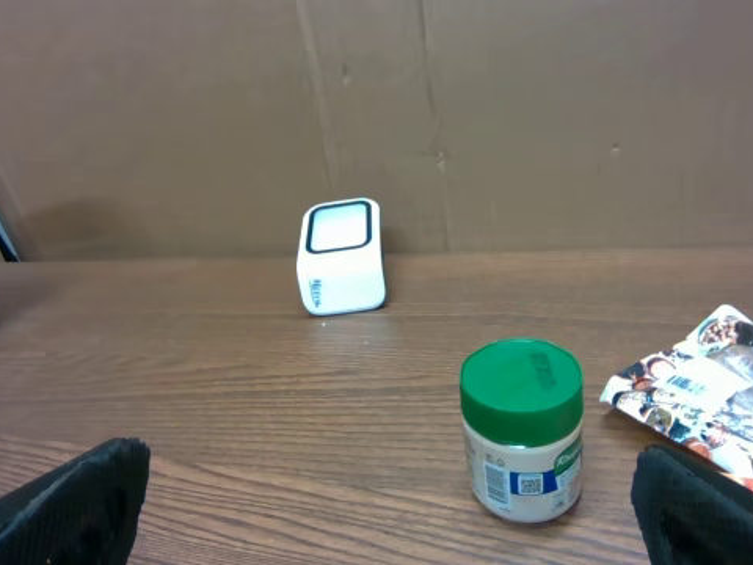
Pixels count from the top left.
End to end, the jar at (520, 375) spans about ten centimetres.
The width across the jar at (520, 375) works out to six centimetres.
The white barcode label at (496, 477) appears at a camera distance of twenty-seven centimetres.
